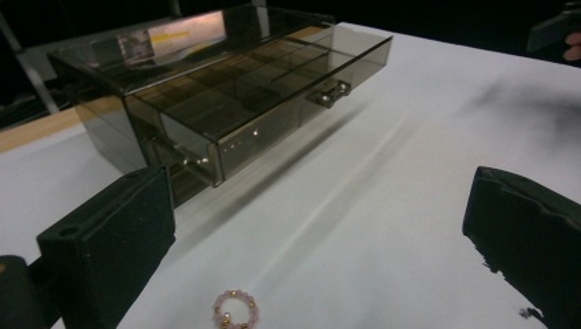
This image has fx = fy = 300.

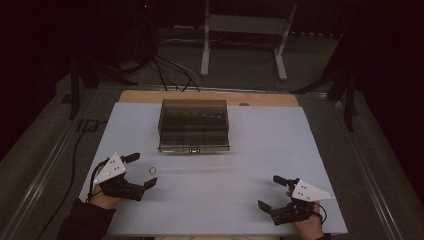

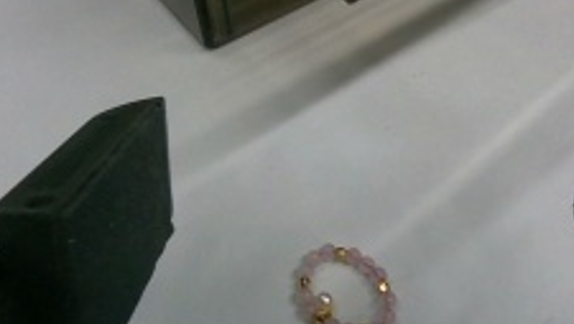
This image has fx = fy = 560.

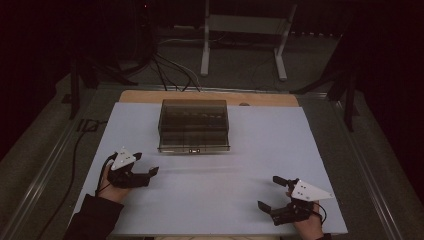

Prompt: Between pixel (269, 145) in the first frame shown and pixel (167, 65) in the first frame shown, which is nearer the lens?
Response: Pixel (269, 145) in the first frame shown

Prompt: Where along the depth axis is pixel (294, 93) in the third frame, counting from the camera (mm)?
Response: 198 mm

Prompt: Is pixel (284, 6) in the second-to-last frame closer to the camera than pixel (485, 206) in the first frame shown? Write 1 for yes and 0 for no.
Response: 0

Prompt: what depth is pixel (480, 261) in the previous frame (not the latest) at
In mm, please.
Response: 160 mm

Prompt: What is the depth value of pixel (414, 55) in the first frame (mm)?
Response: 516 mm

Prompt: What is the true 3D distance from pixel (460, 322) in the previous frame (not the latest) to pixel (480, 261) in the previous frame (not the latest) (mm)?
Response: 20 mm

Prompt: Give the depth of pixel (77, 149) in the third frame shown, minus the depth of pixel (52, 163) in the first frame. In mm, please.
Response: -212 mm

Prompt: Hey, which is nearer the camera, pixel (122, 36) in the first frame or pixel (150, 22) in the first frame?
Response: Pixel (122, 36) in the first frame

